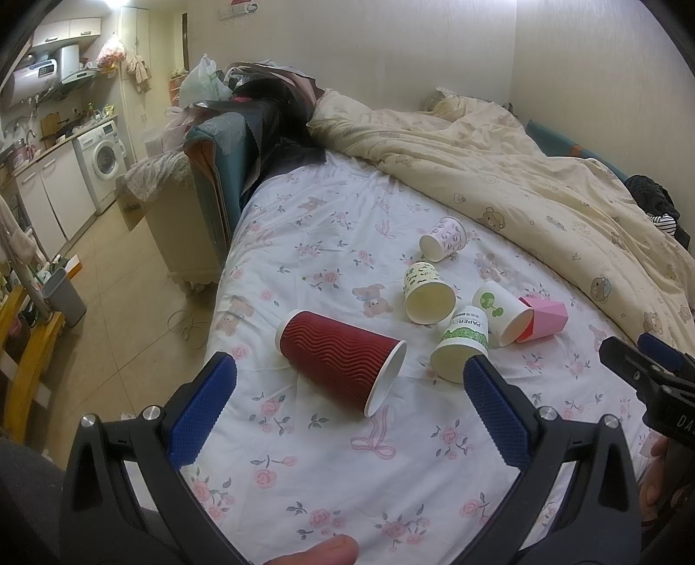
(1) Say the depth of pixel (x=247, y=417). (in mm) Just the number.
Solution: 241
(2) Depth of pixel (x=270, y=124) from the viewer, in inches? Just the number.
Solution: 29.3
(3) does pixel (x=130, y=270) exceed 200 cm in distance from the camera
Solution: Nope
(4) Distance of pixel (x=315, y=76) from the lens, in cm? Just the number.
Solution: 120.4
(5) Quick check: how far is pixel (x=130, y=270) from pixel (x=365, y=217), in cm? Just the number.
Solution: 131.9
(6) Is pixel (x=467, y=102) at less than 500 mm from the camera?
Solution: Nope
